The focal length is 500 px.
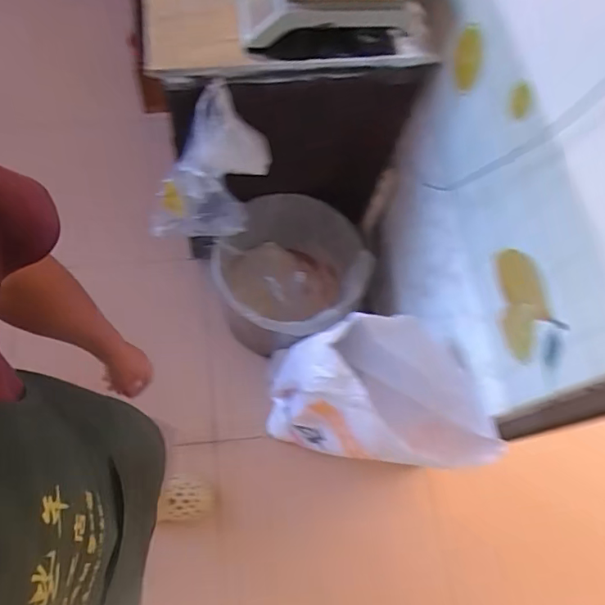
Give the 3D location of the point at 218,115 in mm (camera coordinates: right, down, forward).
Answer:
(-168, -374, 987)

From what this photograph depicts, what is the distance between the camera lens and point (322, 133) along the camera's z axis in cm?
112.4

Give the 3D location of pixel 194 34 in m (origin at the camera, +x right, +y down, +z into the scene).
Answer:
(-0.208, -0.513, 0.940)

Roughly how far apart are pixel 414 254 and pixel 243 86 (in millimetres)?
520

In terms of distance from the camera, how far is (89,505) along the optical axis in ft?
1.44

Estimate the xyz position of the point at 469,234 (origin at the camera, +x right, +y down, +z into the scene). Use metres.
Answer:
(0.295, -0.122, 0.929)

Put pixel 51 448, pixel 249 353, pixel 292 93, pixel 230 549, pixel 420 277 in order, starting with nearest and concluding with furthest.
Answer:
pixel 51 448
pixel 292 93
pixel 420 277
pixel 230 549
pixel 249 353

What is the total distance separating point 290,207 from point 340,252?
0.729 feet

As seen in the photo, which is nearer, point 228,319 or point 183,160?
point 183,160

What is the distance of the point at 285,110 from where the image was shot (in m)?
1.05

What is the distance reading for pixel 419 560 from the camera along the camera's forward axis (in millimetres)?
1354

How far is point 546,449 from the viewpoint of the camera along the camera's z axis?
4.805ft

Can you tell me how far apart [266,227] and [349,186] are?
0.27 metres

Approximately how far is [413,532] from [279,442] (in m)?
0.42

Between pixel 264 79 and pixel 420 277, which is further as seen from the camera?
pixel 420 277

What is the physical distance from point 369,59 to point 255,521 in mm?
1135

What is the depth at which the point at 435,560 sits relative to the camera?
1356mm

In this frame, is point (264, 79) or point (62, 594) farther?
point (264, 79)

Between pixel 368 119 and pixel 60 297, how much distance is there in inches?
31.80

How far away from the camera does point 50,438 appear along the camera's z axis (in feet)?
1.21

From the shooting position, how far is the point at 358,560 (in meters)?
1.34

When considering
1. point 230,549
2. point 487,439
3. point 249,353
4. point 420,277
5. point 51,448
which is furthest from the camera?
point 249,353

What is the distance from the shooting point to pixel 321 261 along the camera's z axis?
152.7cm
